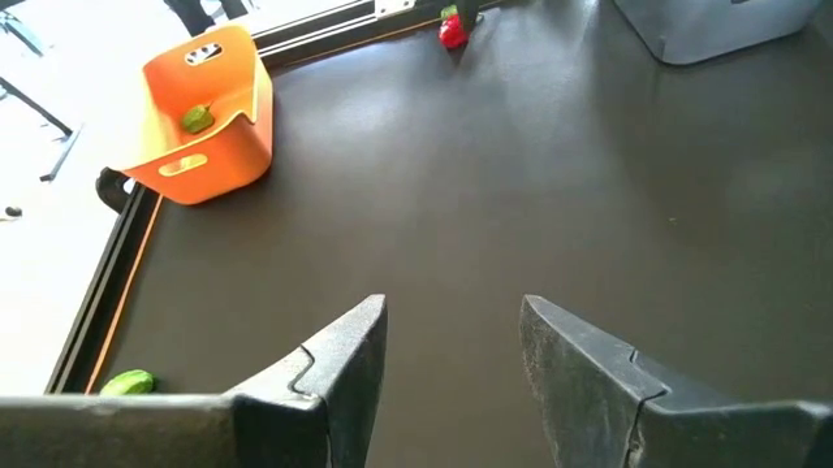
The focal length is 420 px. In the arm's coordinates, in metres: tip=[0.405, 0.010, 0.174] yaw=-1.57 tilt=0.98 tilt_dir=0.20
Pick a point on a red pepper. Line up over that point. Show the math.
Red pepper: at (452, 34)
Where the gripper would land: (526, 435)
Offset right in the picture ≈ -0.019 m
Offset up in the picture ≈ 0.402 m
Picture right, in the arm's axes = (cos(yaw), sin(yaw)) = (cos(-1.57), sin(-1.57)) = (0.001, -1.000)
Picture up, in the arm's axes = (-sin(yaw), cos(yaw)) = (1.000, 0.001)
Move = offset right * picture right + offset up * picture up = -0.019 * (0.001, -1.000) + 0.402 * (1.000, 0.001) = (0.402, 0.019) m
Target = tip + move = (0.405, 0.010) + (0.402, 0.019) = (0.807, 0.029) m
Length of the move = sqrt(0.402^2 + 0.019^2) = 0.402 m
Lined up before the move (within 0.02 m)? 0.402 >= 0.02, so no
